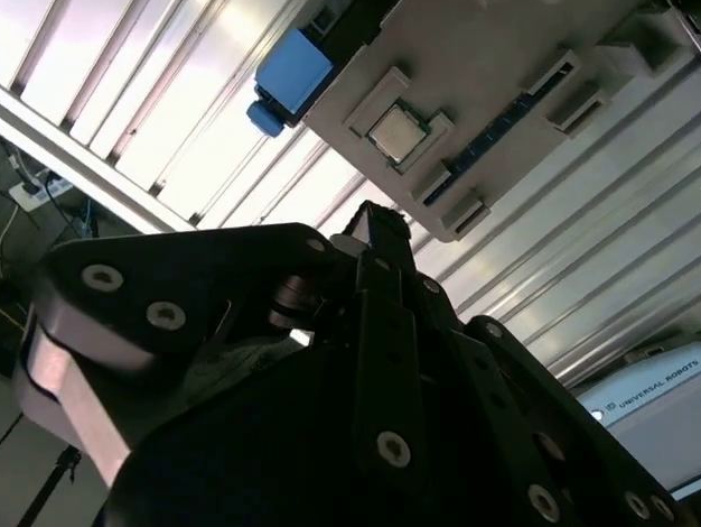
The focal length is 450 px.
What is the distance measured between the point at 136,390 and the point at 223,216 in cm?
32.3

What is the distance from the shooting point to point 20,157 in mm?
1185

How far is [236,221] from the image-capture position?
0.39 metres

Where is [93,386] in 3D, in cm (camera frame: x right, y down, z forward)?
(-4.2, 2.0, 7.2)

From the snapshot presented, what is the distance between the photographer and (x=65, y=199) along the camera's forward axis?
1.23 m

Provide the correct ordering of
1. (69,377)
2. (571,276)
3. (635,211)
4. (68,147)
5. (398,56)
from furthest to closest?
(571,276) > (635,211) > (68,147) > (398,56) > (69,377)

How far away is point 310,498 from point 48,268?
57 mm

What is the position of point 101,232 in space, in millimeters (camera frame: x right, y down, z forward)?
(-734, -91, 1296)

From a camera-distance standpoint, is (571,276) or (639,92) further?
(571,276)

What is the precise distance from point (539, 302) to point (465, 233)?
0.13m

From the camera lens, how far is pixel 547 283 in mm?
414

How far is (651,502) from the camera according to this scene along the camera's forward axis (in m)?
0.08

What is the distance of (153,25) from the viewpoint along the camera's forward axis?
1.021 feet

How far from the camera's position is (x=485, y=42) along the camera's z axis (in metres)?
0.31

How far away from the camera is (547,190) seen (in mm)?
369

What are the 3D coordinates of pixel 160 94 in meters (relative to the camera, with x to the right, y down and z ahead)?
(-0.144, -0.128, 0.334)

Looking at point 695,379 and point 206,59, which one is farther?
point 695,379

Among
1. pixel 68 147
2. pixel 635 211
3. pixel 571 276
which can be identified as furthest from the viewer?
pixel 571 276

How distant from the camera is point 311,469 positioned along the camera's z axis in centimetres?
6.4

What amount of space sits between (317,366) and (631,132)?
0.37 metres

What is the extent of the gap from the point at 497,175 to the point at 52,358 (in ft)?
1.11

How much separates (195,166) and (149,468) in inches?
13.31

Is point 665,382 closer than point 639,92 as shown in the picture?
No
